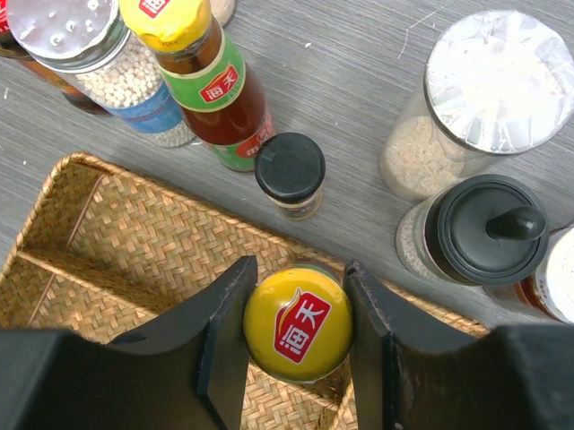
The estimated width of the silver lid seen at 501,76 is 6.7cm.
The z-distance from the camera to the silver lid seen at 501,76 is 17.2cm.
